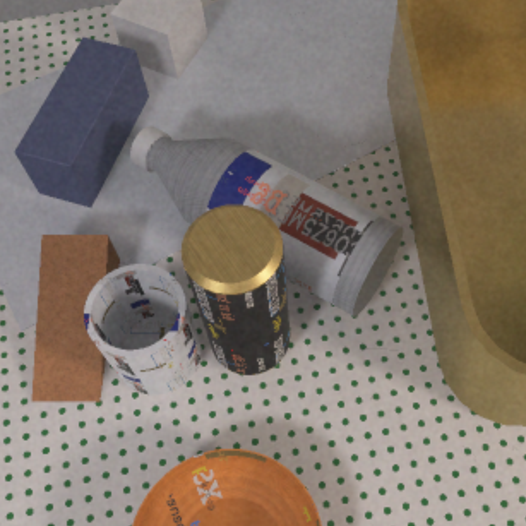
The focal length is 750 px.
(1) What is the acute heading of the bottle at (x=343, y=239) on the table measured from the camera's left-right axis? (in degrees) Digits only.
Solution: 34
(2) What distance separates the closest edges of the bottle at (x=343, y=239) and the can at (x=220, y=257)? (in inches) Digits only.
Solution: 0.5
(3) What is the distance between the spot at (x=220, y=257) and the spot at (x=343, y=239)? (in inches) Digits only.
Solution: 4.2
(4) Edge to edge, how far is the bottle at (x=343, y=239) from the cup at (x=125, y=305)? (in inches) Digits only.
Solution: 2.0
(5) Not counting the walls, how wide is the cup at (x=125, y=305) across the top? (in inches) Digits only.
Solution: 2.0
